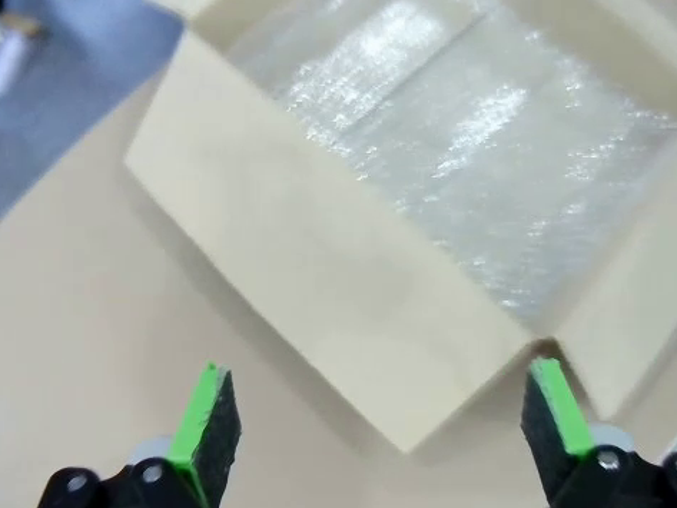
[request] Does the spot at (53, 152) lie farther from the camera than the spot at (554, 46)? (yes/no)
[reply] yes
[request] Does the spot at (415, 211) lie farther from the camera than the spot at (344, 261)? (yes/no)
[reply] yes
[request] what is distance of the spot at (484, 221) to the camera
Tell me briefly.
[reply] About 16.3 in.
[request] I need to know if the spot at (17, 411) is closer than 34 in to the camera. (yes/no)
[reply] yes
